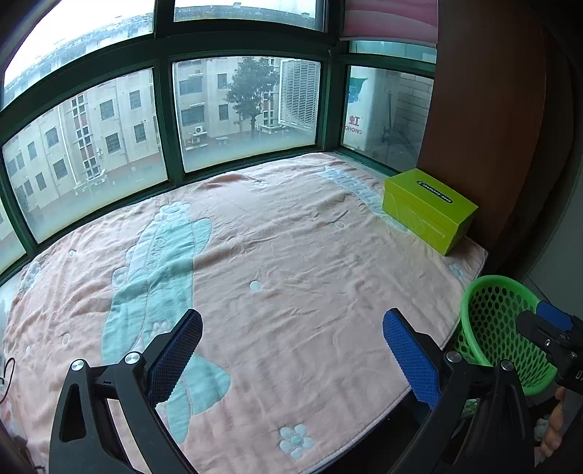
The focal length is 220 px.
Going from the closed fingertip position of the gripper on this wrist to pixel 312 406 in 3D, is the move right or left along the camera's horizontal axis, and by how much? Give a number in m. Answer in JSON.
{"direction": "right", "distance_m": 0.026}

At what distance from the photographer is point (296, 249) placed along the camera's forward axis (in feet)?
1.360

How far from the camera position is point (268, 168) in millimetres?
708

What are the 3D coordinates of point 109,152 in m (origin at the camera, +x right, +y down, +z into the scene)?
(-0.530, -0.281, 0.450)

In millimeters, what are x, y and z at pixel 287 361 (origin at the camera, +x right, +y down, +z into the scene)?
(-4, 142, 256)

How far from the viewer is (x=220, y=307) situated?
1.033ft

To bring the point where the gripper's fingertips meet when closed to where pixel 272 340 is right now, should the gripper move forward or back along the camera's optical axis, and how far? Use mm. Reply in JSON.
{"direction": "forward", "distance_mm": 148}

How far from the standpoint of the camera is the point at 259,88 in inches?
24.12

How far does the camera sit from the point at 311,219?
0.486 m

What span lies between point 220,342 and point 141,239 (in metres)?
0.325

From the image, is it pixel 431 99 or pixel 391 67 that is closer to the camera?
pixel 431 99

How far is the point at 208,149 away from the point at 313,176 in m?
0.356

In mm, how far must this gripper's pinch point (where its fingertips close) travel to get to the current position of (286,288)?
218

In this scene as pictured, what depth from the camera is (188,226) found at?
0.464 m

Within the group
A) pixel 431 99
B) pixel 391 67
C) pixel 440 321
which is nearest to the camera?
pixel 440 321

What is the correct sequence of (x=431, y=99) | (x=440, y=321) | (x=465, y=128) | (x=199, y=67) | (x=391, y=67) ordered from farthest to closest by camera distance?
(x=391, y=67) > (x=199, y=67) > (x=431, y=99) > (x=465, y=128) > (x=440, y=321)

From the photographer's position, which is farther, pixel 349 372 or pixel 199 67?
pixel 199 67

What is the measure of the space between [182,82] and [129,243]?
0.470m

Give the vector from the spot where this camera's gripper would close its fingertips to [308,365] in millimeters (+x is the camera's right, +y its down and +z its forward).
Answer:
(23, 111, 122)

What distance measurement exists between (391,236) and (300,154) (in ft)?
1.782

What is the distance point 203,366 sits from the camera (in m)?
0.244

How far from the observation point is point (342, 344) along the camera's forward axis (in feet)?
0.898

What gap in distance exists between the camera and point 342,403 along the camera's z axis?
21.2 centimetres

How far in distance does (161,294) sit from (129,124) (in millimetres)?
510

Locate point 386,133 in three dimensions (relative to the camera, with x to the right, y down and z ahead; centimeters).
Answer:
(51.8, -61.6, 101.6)

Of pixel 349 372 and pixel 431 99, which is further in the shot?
pixel 431 99

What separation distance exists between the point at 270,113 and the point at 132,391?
84.2 centimetres
